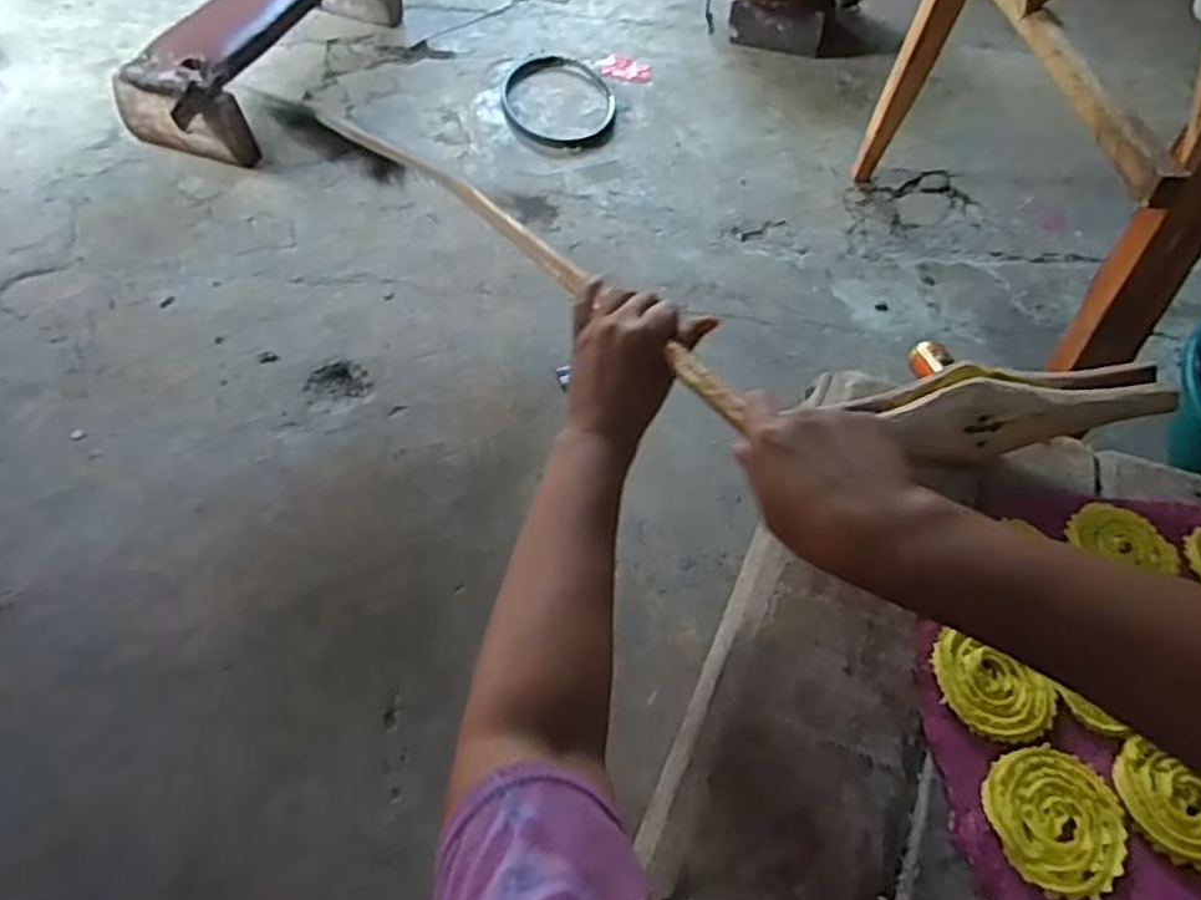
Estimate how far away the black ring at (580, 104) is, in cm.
150.2
